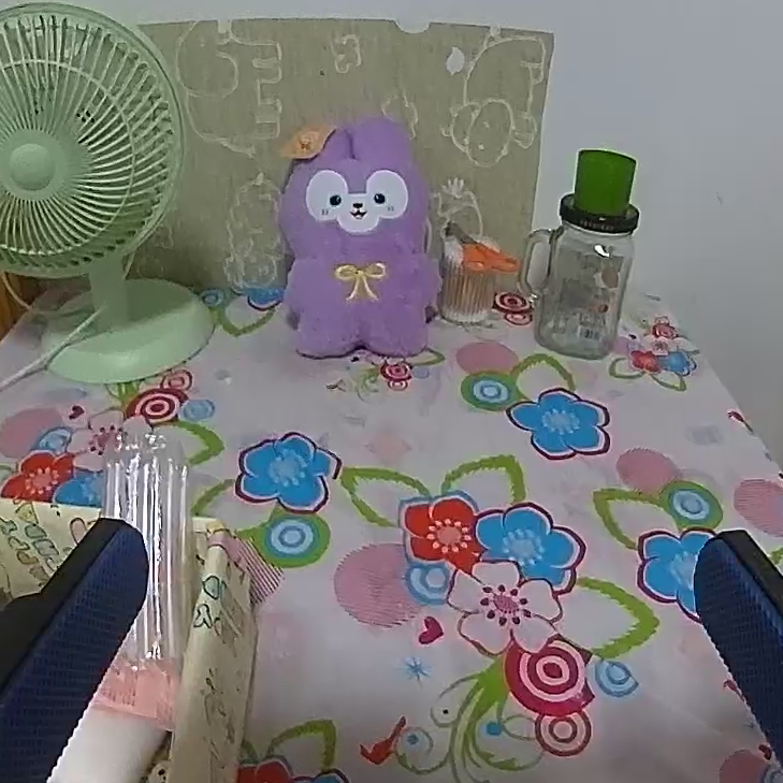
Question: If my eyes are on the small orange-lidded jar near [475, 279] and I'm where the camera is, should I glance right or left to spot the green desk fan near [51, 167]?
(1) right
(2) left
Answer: 2

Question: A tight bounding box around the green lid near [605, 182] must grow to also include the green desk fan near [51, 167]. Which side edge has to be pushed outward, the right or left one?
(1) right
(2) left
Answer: 2

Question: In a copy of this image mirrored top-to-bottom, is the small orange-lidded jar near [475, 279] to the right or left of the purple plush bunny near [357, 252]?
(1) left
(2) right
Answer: 2

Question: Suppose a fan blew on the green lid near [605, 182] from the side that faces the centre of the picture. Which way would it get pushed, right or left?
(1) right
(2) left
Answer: 1

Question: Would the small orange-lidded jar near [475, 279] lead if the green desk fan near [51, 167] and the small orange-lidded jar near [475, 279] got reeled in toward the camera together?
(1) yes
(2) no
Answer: 2

